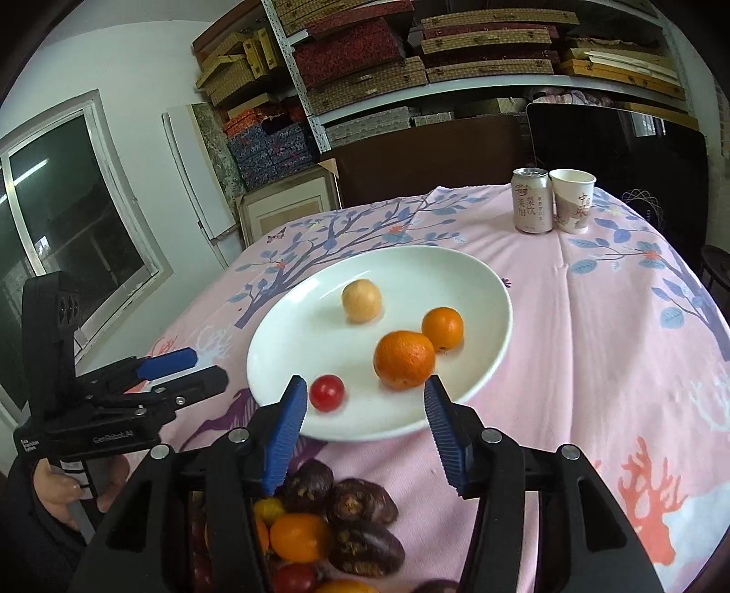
> What's the distance between the red tomato at (326, 392) and the paper cup at (571, 201)? Give it in inches. Roughly is fine.
15 in.
> Which one's nearer, the pale yellow round fruit at (362, 301) or the spot at pixel (571, 145)?
The pale yellow round fruit at (362, 301).
> Given 5.9 in, is the drink can at (530, 201) nearer the camera than that?
Nope.
> How far is the spot at pixel (267, 180) away from the spot at pixel (477, 285)? Give it in inches. Roughly is fine.
60 in.
> Where along the depth axis is the white plate at (473, 363), counting from the camera? Give it in inches. Roughly is fine.
8 in.
